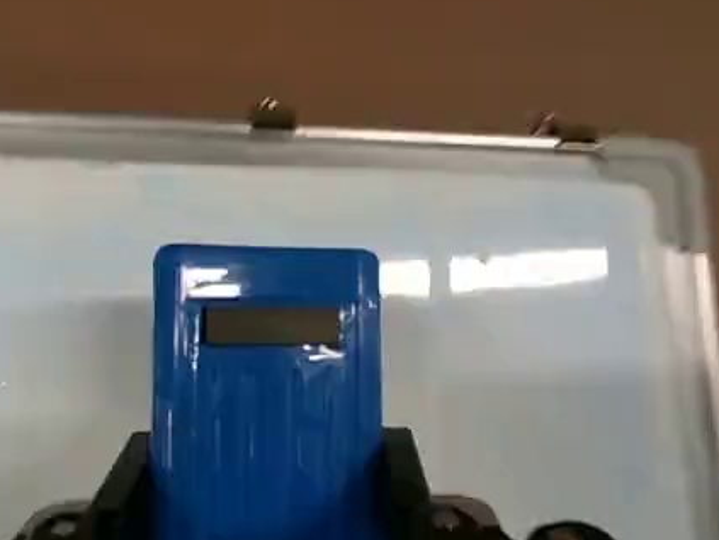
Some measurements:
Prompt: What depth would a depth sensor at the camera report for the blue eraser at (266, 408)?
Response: around 13.8 cm

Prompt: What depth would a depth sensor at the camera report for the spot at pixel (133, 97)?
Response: around 23.2 cm

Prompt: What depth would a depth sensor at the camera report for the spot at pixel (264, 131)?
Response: around 22.7 cm

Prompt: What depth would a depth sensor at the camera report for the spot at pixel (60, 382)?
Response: around 20.5 cm

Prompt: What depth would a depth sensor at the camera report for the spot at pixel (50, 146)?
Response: around 21.2 cm

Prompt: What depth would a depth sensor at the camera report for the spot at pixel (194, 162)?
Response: around 22.4 cm

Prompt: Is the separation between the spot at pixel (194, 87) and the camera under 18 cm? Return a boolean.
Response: false

